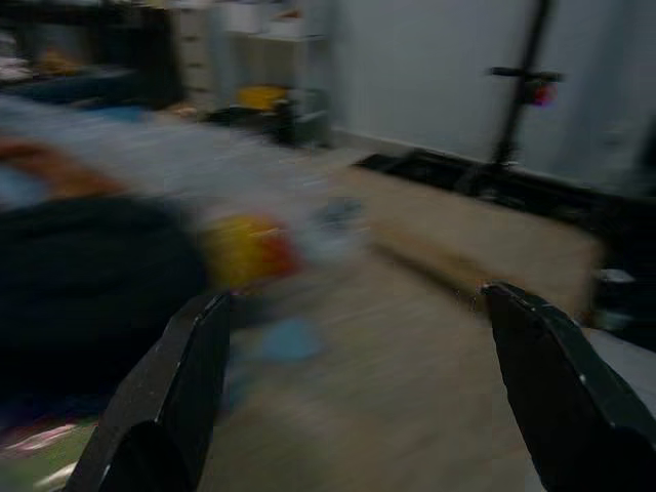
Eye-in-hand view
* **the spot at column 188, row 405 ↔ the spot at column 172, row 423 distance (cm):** 0.6
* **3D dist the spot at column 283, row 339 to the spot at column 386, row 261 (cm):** 11.3
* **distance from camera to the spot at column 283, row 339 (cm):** 22.8
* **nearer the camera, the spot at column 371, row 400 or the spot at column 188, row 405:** spot at column 188, row 405
